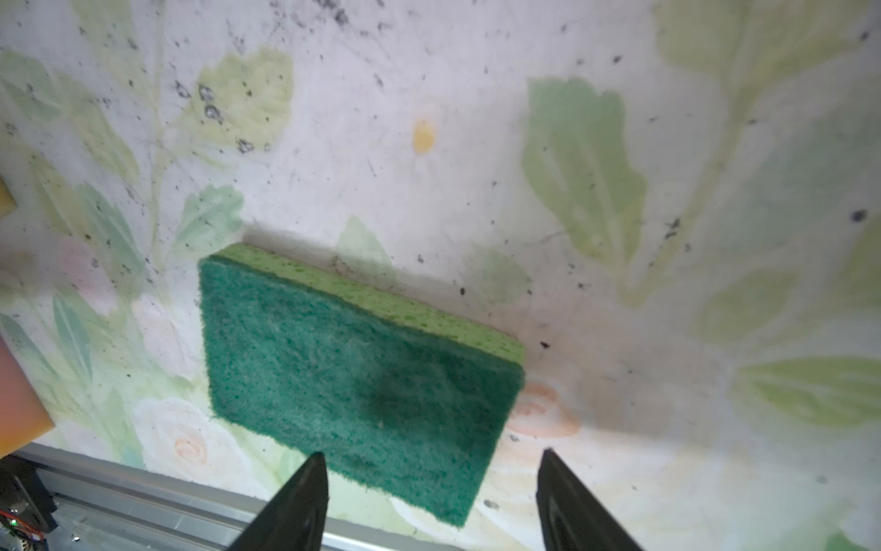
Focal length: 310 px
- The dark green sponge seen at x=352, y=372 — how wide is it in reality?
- 2.8 inches
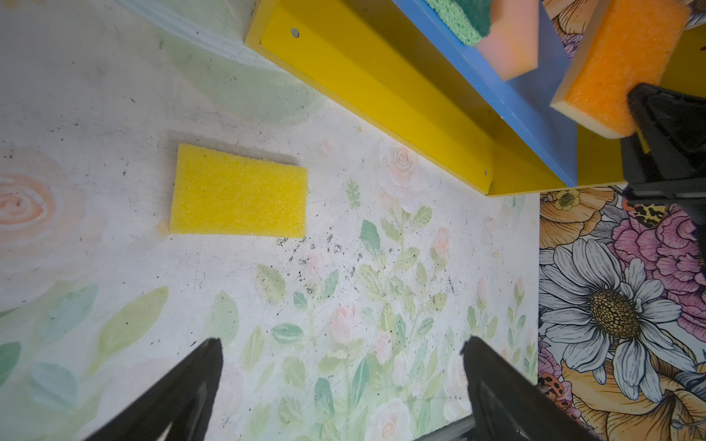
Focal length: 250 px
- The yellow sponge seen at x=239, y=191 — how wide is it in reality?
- 2.6 inches
